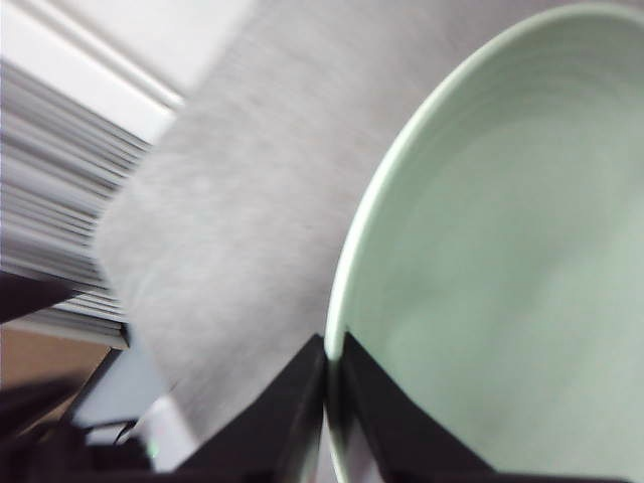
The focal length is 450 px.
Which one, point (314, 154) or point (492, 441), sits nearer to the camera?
point (492, 441)

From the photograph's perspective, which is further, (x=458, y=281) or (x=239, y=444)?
(x=458, y=281)

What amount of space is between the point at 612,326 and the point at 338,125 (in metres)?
0.38

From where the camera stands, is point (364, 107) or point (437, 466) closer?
point (437, 466)

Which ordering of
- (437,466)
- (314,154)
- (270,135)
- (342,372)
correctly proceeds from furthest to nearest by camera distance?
1. (270,135)
2. (314,154)
3. (342,372)
4. (437,466)

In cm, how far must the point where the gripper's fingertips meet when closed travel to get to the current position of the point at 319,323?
32.1

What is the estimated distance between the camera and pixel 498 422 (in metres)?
0.16

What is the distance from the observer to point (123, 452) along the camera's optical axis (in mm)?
474

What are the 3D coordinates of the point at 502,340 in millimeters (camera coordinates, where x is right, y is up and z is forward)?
(61, -36, 162)

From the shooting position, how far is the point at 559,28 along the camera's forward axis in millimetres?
125

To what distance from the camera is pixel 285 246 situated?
48.9 centimetres

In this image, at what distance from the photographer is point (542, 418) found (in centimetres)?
16.7

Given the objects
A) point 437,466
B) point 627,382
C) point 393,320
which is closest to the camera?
point 437,466

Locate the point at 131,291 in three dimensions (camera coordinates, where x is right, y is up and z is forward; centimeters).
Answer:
(-26.2, -6.8, 60.0)

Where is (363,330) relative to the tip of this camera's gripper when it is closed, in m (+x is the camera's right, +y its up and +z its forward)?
(0.009, 0.003, 0.009)

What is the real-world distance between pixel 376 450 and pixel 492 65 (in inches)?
4.01

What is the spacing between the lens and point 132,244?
0.63m

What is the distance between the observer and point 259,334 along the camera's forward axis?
47.4cm

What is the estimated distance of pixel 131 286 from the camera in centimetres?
60.3

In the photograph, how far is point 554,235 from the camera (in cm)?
16.3

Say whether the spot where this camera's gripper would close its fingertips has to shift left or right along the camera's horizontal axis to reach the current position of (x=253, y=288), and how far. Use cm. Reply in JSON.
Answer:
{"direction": "left", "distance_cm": 8.5}

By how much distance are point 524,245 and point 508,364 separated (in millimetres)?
43

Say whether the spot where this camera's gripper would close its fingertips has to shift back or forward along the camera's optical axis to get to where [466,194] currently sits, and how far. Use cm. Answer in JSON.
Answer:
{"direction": "forward", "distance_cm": 2.4}

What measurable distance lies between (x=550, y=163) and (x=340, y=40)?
1.424ft

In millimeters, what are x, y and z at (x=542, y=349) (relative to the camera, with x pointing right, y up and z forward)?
(78, -40, 167)

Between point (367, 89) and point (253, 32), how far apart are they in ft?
0.75

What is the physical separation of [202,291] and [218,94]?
0.28 meters
